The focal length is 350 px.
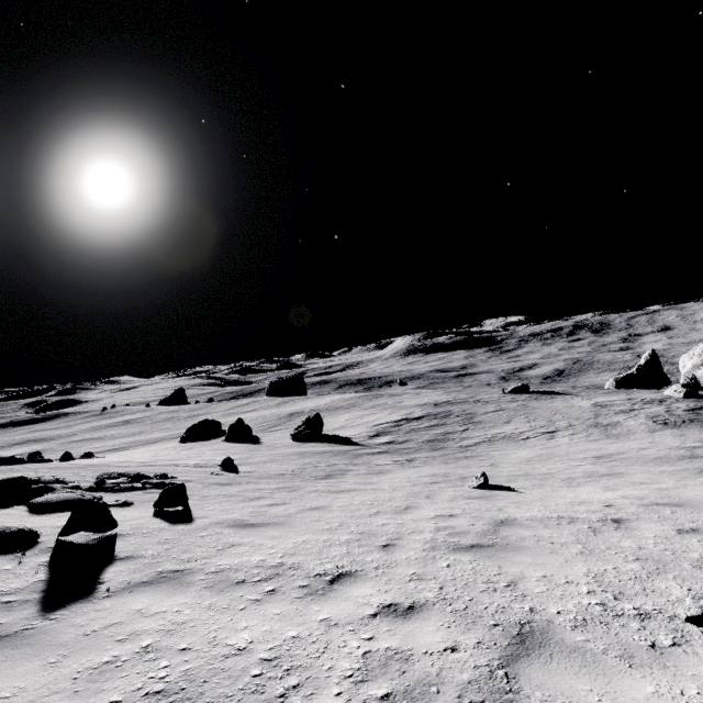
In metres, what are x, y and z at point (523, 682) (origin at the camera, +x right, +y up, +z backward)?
(1.23, -2.36, -2.51)

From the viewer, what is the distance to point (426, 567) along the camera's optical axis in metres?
4.73

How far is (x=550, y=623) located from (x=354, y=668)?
6.41 feet

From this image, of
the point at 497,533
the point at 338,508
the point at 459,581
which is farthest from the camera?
the point at 338,508

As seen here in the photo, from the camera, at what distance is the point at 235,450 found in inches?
933

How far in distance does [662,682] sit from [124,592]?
5.07 meters

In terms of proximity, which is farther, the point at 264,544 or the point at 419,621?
the point at 264,544

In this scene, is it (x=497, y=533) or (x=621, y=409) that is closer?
(x=497, y=533)

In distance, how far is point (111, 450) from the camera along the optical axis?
4447 centimetres

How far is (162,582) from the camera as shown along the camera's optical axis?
4.29 metres

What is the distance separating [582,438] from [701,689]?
20.3 meters

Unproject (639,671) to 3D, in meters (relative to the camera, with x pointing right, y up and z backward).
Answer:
(2.15, -2.38, -2.62)

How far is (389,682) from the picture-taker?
8.27 feet

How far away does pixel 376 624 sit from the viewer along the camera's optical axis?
330cm

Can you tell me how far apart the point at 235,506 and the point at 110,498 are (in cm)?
366

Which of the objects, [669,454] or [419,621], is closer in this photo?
[419,621]

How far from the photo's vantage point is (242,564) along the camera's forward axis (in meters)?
4.88

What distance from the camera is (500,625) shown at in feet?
10.7

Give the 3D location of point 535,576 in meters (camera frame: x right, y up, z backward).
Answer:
(2.31, -2.82, -4.41)

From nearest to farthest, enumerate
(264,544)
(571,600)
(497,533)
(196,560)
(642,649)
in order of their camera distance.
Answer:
(642,649), (571,600), (196,560), (264,544), (497,533)

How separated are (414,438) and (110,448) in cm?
4355

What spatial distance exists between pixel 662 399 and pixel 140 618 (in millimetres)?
40511

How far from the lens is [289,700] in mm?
2357
